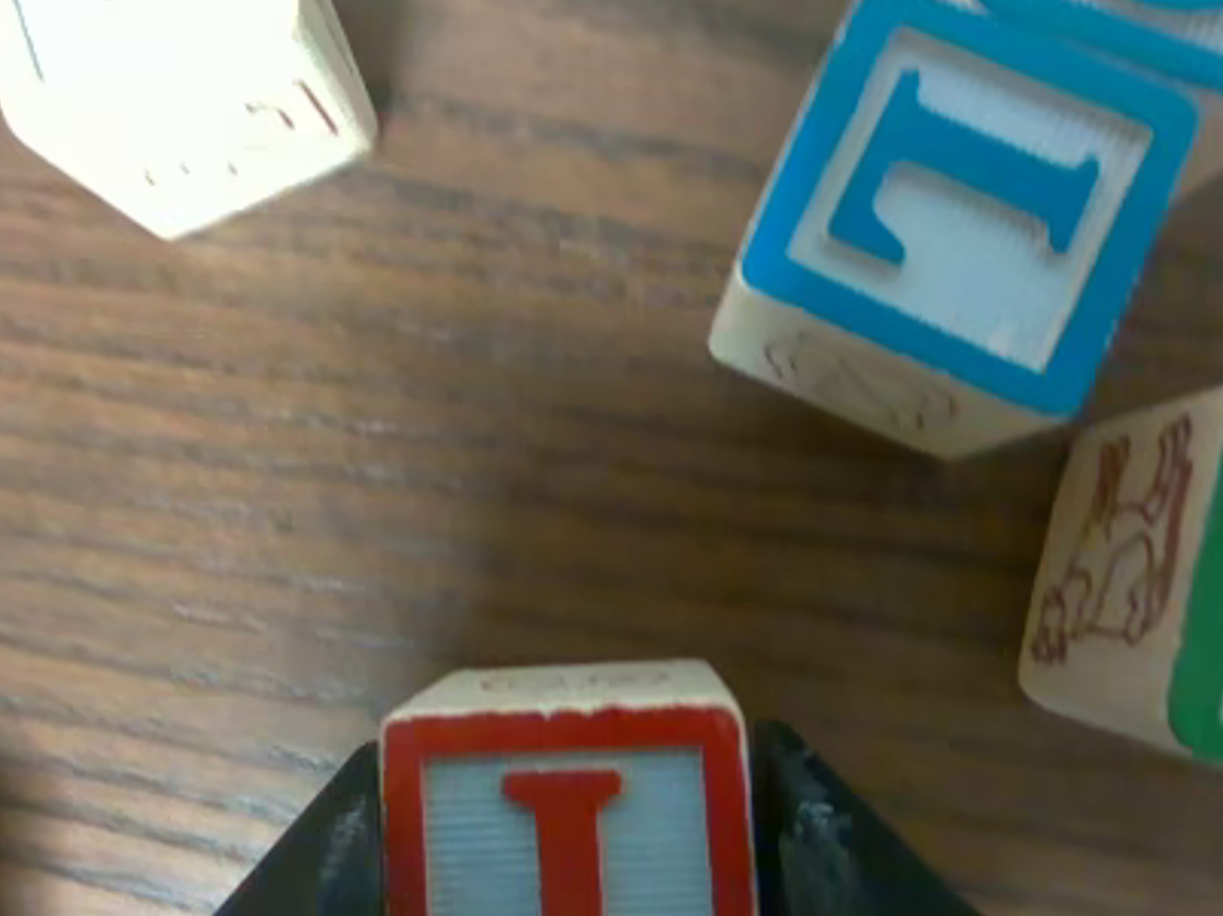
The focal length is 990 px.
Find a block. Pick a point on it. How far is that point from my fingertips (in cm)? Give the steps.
Where the fingertips would meet: pixel (548, 824), depth ≈ 9.5 cm
Block: pixel (570, 844), depth ≈ 7.7 cm
Ahead = object depth - fingertip depth = 7.7 - 9.5 = -1.8 cm
Right of the fingertips ≈ 0.2 cm
Down from the fingertips ≈ -0.5 cm
Straight-line distance = sqrt(ahead^2 + right^2 + down^2) = sqrt((-1.8)^2 + 0.2^2 + (-0.5)^2) = 1.9 cm
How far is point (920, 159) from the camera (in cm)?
8.2
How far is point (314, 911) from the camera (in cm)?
6.6
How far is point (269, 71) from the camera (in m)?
0.094
